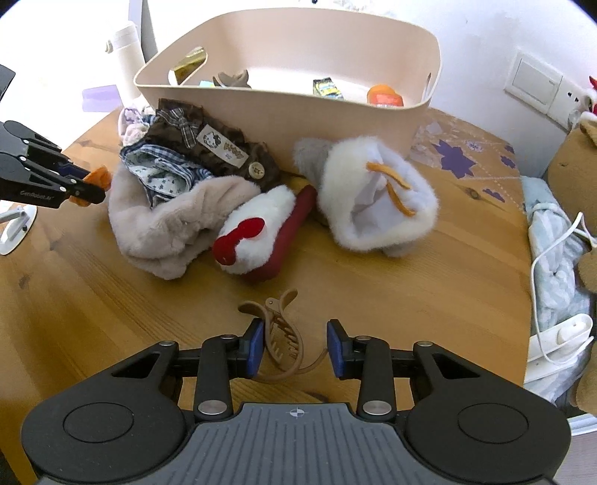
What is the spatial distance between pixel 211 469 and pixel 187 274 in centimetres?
17.4

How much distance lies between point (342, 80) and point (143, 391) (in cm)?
40.8

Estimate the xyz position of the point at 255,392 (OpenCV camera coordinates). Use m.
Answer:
(-0.023, 0.077, 0.152)

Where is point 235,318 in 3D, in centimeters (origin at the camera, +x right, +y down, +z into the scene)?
(-3.8, 3.7, 18.0)

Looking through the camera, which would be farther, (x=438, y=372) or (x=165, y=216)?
(x=165, y=216)

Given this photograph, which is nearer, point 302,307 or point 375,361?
point 375,361

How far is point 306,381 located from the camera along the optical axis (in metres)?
0.157

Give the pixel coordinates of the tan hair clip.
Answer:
[280, 335]

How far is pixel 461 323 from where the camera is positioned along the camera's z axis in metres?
0.173

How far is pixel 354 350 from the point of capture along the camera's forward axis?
100 millimetres

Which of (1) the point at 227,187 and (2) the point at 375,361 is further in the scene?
(1) the point at 227,187

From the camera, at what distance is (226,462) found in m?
0.041

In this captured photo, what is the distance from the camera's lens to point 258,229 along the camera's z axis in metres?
0.169

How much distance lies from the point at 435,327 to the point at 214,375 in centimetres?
16.0

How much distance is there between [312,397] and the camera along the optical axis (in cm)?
15.1

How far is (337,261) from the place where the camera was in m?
0.207

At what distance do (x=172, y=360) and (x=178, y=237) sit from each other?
0.371 feet

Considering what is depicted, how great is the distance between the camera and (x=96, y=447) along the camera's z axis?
0.115ft
